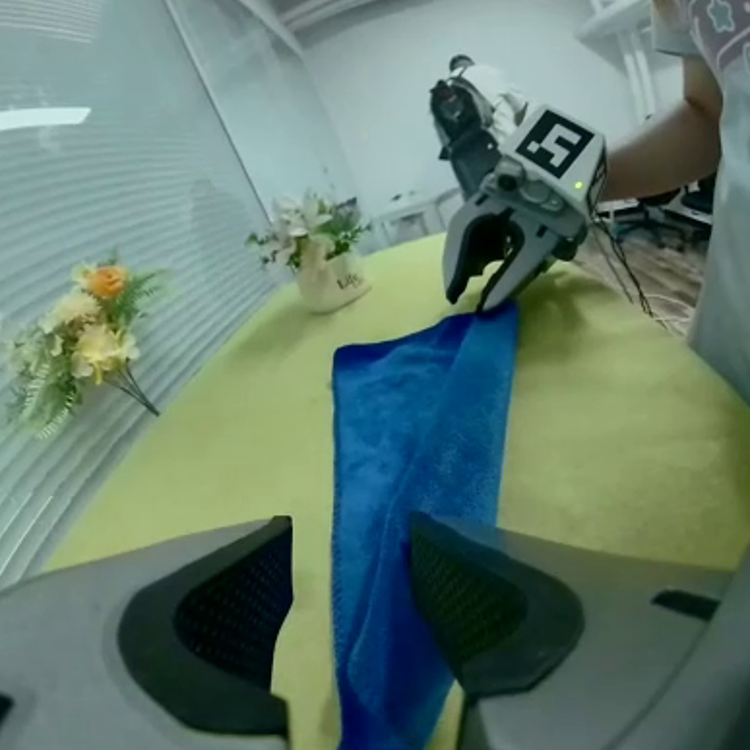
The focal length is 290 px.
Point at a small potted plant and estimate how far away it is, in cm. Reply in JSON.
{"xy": [312, 239], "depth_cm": 38.4}
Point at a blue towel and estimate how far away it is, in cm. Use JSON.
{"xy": [421, 404], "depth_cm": 21.3}
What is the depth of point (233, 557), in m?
0.065
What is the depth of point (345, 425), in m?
0.223
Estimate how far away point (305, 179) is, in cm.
128.7
